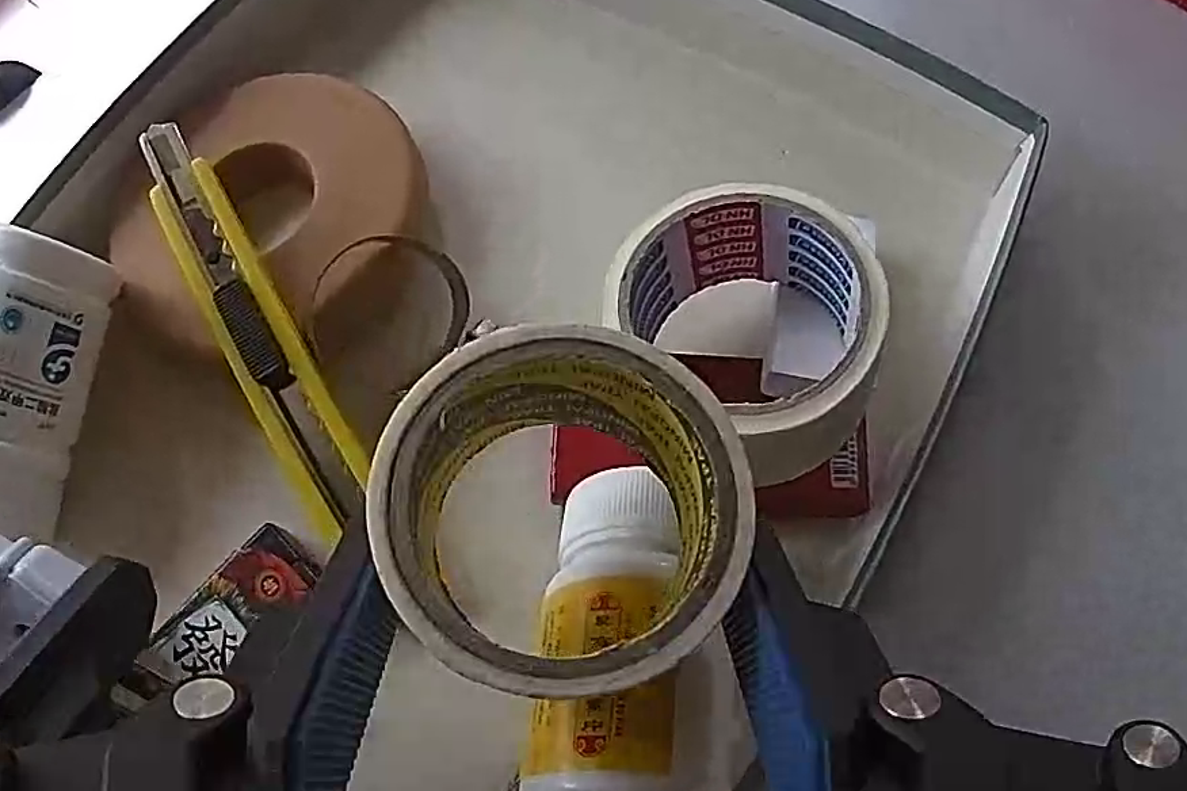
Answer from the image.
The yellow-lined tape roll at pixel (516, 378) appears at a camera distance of 4.3 inches.
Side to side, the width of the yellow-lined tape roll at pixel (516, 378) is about 1.8 inches.
